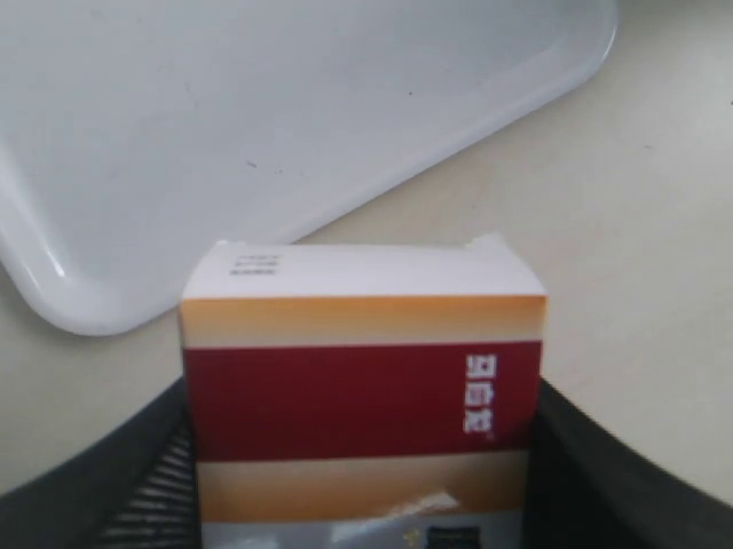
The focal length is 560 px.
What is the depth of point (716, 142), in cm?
24.8
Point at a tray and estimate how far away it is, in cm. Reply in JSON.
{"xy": [172, 126], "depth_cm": 22.2}
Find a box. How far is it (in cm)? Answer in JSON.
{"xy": [362, 378], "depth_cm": 8.9}
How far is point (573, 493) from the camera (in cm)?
8.0
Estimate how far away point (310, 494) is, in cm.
9.4
